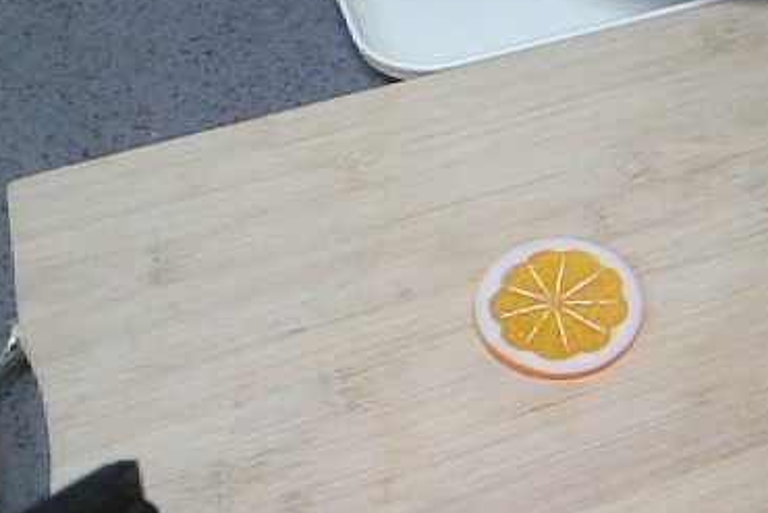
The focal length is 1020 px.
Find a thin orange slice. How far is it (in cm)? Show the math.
Position in the image: (559, 306)
Edges: (476, 307), (642, 307)
Size in pixels = 642 - 476 = 166 px
Actual size ~ 5.6 cm
Distance = focal length * actual size / size in pixels = 1020 * 5.6 / 166 = 34.4 cm
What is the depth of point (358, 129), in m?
0.401
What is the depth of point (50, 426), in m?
0.320
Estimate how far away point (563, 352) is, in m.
0.333
